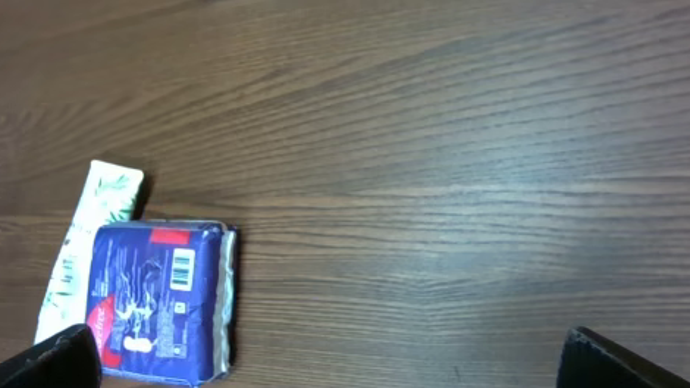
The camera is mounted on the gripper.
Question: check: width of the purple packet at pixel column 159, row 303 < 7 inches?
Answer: yes

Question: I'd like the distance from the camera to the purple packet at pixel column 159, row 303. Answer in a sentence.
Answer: From where the picture was taken, the purple packet at pixel column 159, row 303 is about 16 inches away.

